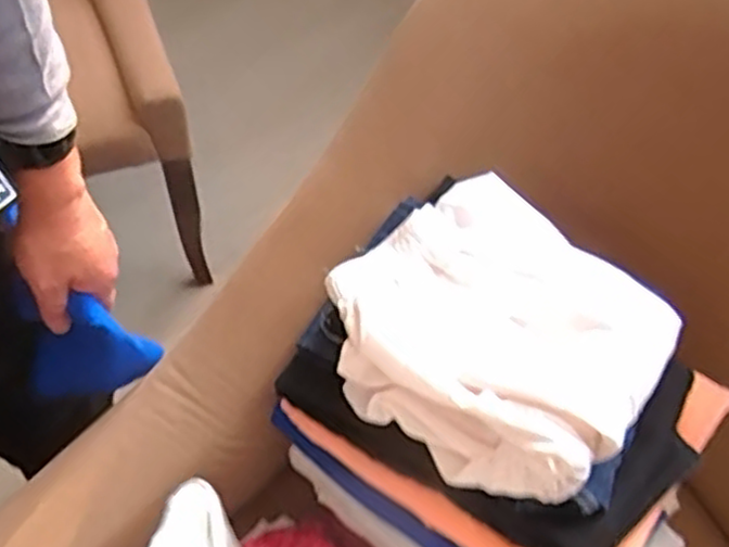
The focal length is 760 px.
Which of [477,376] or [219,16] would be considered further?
[219,16]

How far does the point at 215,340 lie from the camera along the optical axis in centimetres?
69.4

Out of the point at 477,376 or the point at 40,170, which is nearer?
the point at 477,376

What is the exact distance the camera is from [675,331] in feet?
1.79

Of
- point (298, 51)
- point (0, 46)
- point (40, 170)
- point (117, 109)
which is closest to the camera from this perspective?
point (0, 46)

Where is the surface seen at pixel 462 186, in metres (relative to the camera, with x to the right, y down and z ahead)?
(0.079, -0.070, 0.608)

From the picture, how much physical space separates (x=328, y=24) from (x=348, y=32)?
53mm

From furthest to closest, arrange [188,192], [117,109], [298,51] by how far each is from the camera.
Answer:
[298,51], [188,192], [117,109]

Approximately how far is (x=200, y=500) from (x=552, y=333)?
28.0 centimetres

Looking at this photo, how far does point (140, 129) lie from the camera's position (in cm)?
106.1

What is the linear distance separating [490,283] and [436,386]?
96 mm

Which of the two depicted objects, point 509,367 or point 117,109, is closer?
point 509,367

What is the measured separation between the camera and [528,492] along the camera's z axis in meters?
0.48

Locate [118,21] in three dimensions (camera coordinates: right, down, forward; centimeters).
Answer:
(-35.0, -35.9, 108.7)

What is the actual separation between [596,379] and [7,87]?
16.64 inches

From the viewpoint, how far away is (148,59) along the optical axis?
1063 mm

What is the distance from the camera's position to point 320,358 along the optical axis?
0.58m

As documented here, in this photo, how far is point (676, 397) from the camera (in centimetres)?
58.1

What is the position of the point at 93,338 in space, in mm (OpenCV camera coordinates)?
(-232, 55, 658)

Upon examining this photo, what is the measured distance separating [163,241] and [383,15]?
0.90 meters

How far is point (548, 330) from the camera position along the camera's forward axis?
1.691ft

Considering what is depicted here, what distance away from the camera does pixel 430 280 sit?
1.809 feet
